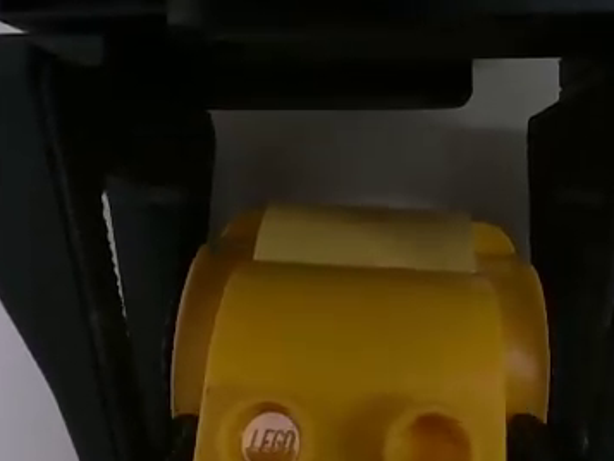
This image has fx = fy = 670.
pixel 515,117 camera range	15 centimeters
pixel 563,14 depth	7 centimeters
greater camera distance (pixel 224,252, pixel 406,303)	pixel 224,252
